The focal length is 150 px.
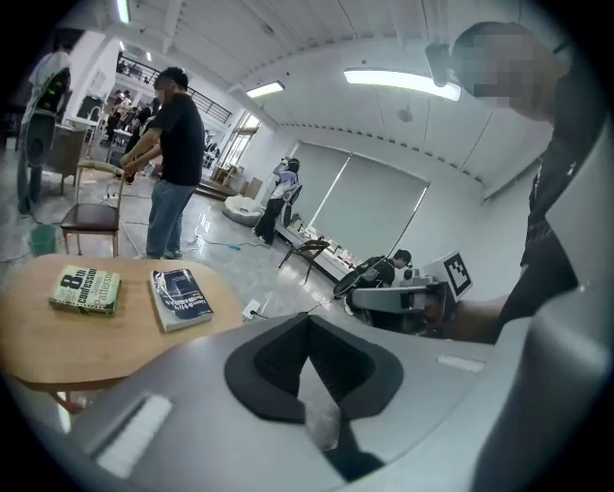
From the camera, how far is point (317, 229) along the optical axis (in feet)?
10.866

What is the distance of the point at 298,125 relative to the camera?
3.538 m

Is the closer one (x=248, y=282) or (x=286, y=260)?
(x=248, y=282)

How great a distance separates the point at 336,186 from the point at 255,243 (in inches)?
84.46

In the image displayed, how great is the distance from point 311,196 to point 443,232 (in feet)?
9.342

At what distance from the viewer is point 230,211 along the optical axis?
9.267ft

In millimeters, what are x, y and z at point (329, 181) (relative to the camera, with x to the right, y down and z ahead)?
(522, -1514, 3235)

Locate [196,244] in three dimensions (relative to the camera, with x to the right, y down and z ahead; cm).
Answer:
(-132.6, -1.5, 151.5)

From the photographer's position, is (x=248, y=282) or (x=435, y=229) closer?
(x=248, y=282)

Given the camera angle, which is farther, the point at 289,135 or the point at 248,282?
the point at 289,135

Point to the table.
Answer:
[56, 331]

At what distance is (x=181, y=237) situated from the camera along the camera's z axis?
142.7 centimetres

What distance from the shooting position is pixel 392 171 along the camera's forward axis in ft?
8.327

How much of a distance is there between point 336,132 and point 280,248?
123.00 inches

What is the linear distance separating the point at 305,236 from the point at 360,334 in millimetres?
3275

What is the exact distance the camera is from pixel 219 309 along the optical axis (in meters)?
0.540

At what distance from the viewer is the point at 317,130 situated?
10.758 ft

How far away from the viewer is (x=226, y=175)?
4.462 m
